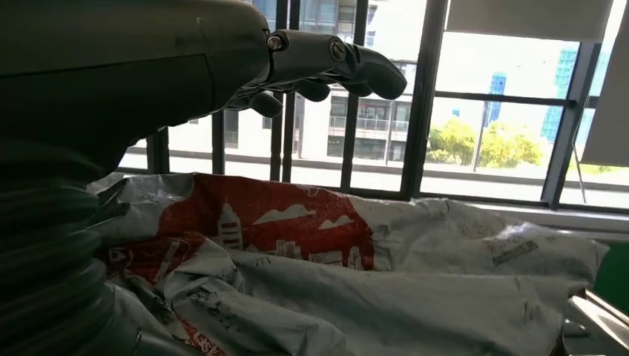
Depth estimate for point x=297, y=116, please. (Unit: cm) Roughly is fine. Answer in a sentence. In this image, the depth of point x=297, y=116 is roughly 179 cm.
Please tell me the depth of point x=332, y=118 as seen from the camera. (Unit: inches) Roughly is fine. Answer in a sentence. Point x=332, y=118 is at a depth of 70 in.
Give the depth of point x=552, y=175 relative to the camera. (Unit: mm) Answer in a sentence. Point x=552, y=175 appears at a camera distance of 1681 mm.
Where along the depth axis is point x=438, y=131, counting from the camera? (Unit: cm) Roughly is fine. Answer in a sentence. The range from the camera to point x=438, y=131 is 170 cm.
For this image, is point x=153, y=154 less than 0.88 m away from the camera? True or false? False
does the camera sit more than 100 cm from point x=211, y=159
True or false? True
